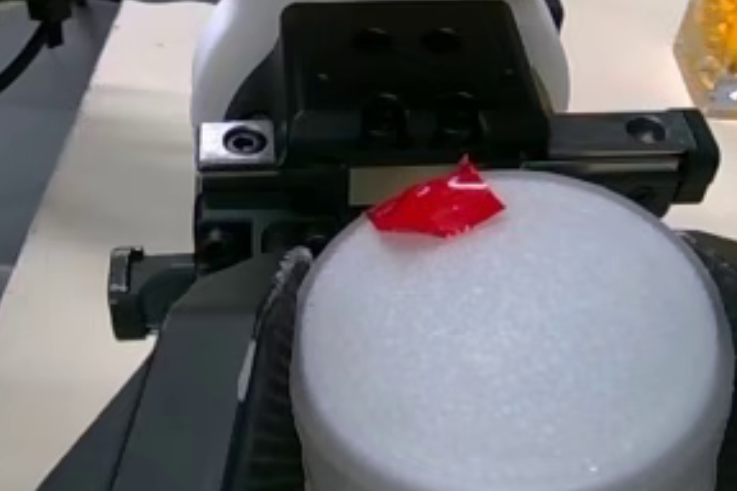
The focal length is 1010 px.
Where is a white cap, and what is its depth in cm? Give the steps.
Position in the image: (513, 389)
Edge pixels: (300, 428), (722, 428)
Apparent size = 722 - 300 = 422 px
Actual size: about 3.4 cm
Distance = focal length * actual size / apparent size = 1010 * 3.4 / 422 = 8.1 cm
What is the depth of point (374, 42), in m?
0.141
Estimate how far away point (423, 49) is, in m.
0.139
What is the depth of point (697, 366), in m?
0.081
